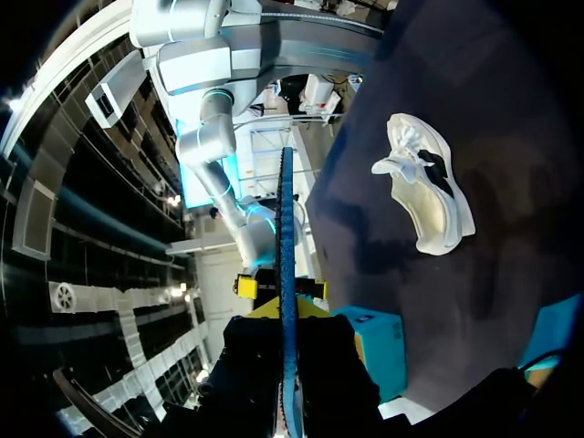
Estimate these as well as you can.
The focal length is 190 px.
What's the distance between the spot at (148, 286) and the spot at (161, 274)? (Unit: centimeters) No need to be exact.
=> My estimate is 69 cm.
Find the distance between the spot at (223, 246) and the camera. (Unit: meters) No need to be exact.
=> The camera is 5.42 m from the spot at (223, 246).
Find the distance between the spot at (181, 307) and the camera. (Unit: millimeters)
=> 5341 mm.
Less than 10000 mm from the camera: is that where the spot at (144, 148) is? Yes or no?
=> Yes
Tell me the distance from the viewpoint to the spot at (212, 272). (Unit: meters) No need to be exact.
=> About 5.39 m from the camera.
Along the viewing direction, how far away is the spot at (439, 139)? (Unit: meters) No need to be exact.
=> Maybe 0.25 m.
